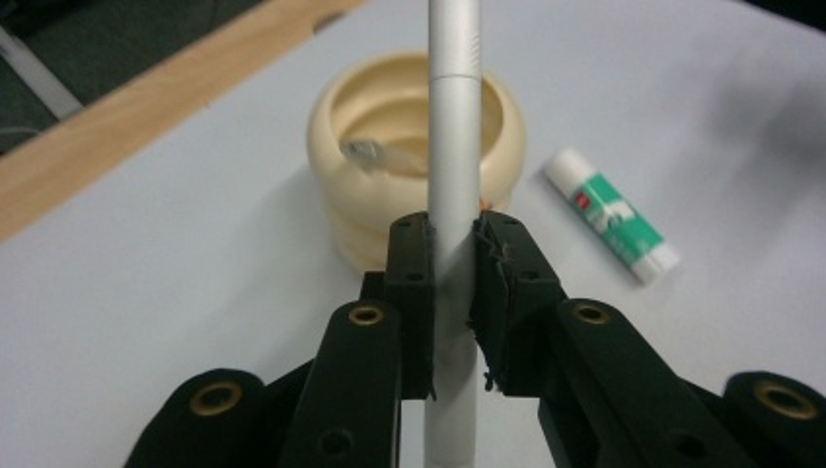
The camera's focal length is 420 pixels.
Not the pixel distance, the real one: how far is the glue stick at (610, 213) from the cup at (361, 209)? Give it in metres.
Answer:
Somewhere around 0.160 metres.
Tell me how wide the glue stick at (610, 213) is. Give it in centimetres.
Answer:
roughly 2.5 centimetres
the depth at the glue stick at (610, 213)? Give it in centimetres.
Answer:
It's roughly 25.4 centimetres from the lens.
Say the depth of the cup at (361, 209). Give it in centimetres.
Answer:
That's 17.9 centimetres.
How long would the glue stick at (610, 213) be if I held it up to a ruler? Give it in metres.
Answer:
That's around 0.096 metres.
